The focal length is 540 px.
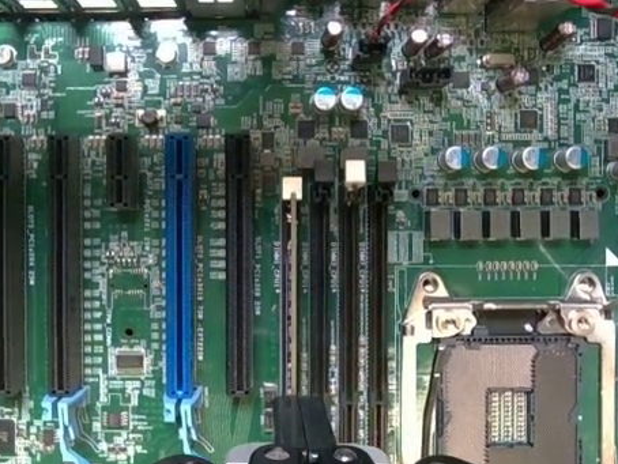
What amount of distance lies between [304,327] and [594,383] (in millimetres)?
106

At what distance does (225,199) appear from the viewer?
0.181 meters

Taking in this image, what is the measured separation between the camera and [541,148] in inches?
7.81

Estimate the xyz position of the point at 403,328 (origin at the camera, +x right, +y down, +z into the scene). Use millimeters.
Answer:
(32, 33, 191)

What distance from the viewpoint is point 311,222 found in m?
0.190

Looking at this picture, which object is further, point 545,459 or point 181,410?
point 545,459

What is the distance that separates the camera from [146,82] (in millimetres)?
186

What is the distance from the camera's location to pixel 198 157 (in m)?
0.188

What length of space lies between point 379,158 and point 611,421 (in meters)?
0.126

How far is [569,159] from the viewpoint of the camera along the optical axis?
191mm

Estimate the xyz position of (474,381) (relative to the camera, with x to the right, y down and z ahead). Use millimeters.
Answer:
(58, 53, 197)

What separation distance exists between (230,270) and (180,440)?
0.065 meters

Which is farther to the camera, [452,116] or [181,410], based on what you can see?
[452,116]

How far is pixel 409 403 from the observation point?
0.196 metres

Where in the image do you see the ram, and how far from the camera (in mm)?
(293, 290), 187 mm

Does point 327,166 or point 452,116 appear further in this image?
point 452,116

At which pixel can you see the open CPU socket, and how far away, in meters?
(511, 391), 0.200 meters

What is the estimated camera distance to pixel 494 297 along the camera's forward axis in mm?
199

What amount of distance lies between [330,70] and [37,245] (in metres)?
0.122
